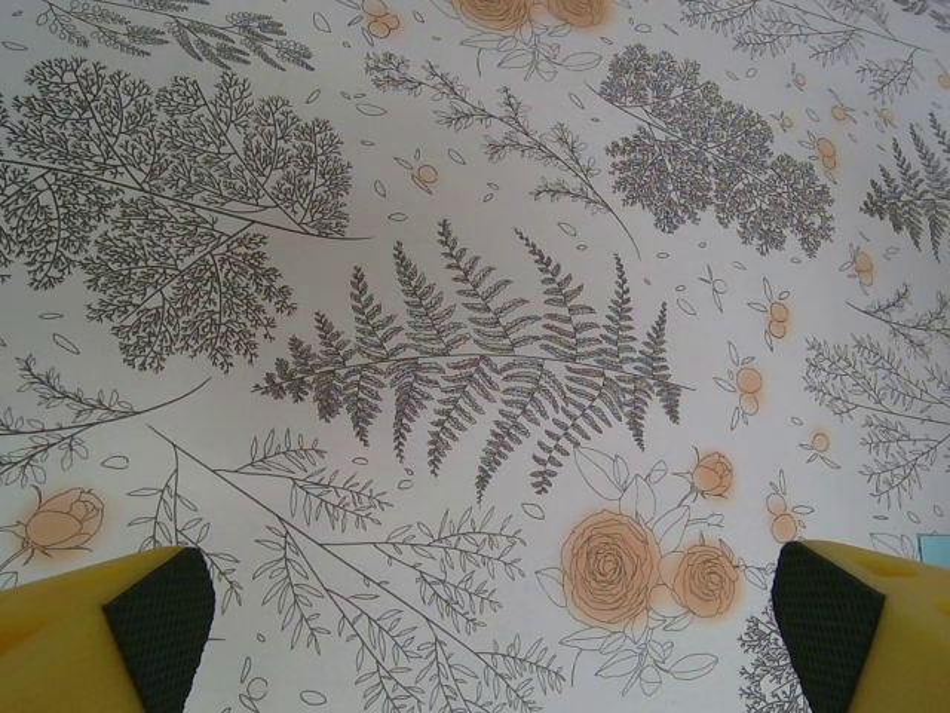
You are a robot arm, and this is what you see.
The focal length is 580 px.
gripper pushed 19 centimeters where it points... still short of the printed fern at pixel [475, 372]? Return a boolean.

false

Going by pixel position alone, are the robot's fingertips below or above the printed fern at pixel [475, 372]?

below

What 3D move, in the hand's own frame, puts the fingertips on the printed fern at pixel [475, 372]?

0.4 centimeters to the left; 2.4 centimeters down; 11.6 centimeters forward

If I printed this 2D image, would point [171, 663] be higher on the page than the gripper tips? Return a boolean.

false

